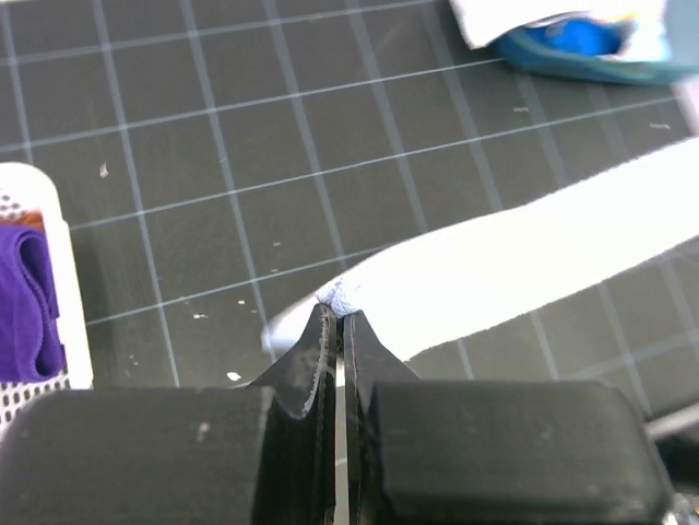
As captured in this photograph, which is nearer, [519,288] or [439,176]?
[519,288]

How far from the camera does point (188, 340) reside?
465 millimetres

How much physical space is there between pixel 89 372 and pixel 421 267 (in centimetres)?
32.4

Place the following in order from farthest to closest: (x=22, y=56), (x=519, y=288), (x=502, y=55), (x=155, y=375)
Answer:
(x=502, y=55)
(x=22, y=56)
(x=155, y=375)
(x=519, y=288)

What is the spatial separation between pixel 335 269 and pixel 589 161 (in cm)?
38.3

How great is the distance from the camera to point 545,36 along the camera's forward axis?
20.67 inches

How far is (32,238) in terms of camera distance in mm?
364

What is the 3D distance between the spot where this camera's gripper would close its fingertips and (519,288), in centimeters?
7.5

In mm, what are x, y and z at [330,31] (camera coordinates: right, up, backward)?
(-27, 309, -565)

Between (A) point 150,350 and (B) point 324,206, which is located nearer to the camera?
(A) point 150,350

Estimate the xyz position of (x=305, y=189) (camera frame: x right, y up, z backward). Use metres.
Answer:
(-0.055, 0.090, -0.517)

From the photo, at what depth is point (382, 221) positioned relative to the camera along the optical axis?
0.524 meters

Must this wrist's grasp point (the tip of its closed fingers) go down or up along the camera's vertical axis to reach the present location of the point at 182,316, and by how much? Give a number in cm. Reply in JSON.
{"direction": "down", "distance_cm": 3.9}

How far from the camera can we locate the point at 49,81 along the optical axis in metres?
0.499

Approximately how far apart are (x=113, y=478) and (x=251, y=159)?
1.691 feet

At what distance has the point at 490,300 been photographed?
0.166 metres

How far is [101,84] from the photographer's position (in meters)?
0.506

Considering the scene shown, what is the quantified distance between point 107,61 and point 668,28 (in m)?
0.786

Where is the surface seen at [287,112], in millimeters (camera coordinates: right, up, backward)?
(-78, 190, -534)

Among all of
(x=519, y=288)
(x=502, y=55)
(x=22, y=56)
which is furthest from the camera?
(x=502, y=55)

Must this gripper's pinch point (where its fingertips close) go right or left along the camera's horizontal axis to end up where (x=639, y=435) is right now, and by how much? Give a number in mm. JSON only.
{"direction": "right", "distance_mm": 26}

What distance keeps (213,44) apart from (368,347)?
55.5 cm

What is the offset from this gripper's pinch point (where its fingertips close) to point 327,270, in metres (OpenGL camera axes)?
(-0.024, 0.011, -0.353)

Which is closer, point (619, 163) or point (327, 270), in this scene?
point (327, 270)

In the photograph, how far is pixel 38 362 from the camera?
0.373 m

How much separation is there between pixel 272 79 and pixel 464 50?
268mm

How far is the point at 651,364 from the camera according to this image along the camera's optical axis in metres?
0.539
